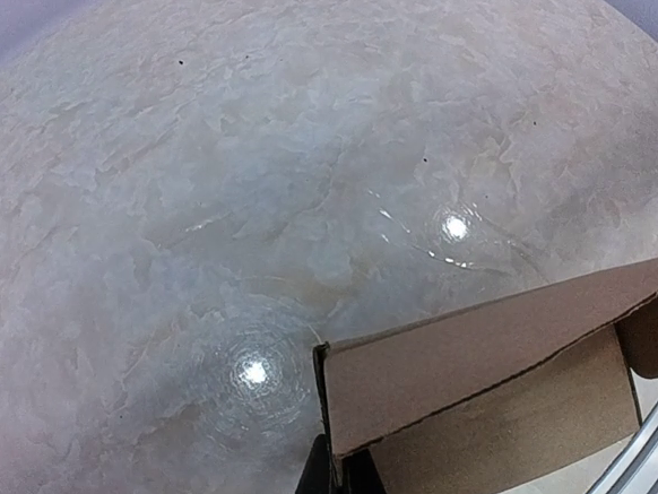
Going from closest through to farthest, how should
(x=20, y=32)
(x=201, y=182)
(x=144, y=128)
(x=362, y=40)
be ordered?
(x=201, y=182) → (x=144, y=128) → (x=362, y=40) → (x=20, y=32)

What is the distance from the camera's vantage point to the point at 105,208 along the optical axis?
0.264 m

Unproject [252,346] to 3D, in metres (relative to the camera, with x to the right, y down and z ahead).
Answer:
(-0.044, 0.057, 0.222)

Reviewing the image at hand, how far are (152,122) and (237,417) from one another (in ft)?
0.777

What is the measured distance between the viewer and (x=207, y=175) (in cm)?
27.1

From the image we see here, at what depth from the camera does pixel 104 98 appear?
314 mm

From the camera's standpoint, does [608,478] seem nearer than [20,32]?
Yes

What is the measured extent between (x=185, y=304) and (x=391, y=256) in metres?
0.130

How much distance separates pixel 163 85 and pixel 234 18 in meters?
0.108

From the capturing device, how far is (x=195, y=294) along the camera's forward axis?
0.235 m

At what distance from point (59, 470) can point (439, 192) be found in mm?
314

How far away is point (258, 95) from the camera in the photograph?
0.989 feet

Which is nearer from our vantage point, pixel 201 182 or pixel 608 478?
pixel 608 478

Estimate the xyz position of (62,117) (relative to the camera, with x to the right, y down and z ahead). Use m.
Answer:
(-0.254, -0.125, 0.309)

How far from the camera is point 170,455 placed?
0.195 meters

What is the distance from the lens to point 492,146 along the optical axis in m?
0.275

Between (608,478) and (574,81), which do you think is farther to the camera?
(574,81)

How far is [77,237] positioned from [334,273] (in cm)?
19.1

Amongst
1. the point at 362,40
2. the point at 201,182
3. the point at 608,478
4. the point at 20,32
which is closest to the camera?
the point at 608,478

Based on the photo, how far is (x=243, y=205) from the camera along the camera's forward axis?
0.260 m

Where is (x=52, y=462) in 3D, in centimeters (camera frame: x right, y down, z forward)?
(-18.0, 13.9, 18.9)

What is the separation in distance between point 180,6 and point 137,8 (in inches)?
2.50

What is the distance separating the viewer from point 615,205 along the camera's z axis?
0.254m
